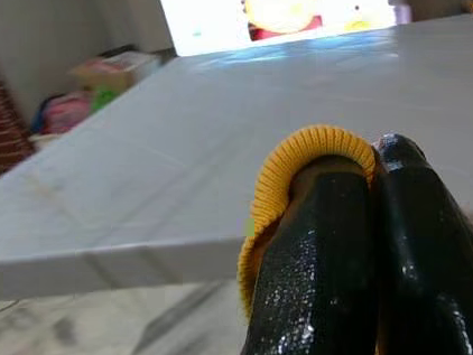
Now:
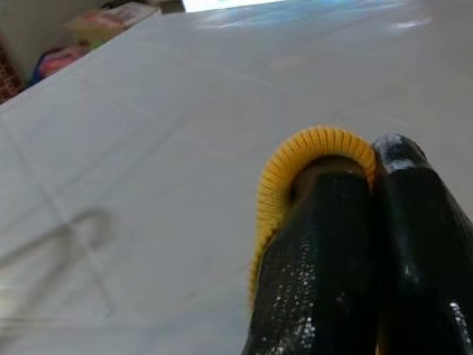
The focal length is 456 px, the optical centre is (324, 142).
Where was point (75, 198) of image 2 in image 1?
[203, 161]
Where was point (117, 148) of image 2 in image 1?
[214, 135]
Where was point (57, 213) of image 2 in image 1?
[195, 169]
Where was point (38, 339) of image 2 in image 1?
[231, 217]
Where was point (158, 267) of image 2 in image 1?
hidden
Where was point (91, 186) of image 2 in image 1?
[210, 155]
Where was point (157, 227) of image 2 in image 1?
hidden
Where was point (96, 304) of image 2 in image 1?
hidden
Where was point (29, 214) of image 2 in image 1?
[174, 171]
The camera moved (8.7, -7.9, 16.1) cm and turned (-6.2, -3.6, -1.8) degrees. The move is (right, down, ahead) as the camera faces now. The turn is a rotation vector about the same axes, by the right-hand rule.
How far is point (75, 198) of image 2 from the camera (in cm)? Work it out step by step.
Same point in image 1: (203, 161)
Lens distortion: small
Corrected for the turn = (203, 161) rotated by (6.2, 3.6, 1.8) degrees = (233, 108)
Shift in x = 233 - 75 = 158 px
Pixels from centre = 233 - 324 = -91 px
Depth = (focal length * move right - pixels from centre * move ahead) / shift = (456 * 8.7 - (-91) * 16.1) / 158 = (3967.2 - (-1465.1)) / 158 = 5432.3 / 158 = 34.4 cm
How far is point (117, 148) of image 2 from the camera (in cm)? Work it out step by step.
Same point in image 1: (214, 135)
Lens distortion: small
Corrected for the turn = (214, 135) rotated by (6.2, 3.6, 1.8) degrees = (244, 83)
Shift in x = 244 - 117 = 127 px
Pixels from centre = 244 - 324 = -80 px
Depth = (focal length * move right - pixels from centre * move ahead) / shift = (456 * 8.7 - (-80) * 16.1) / 127 = (3967.2 - (-1288)) / 127 = 5255.2 / 127 = 41.4 cm
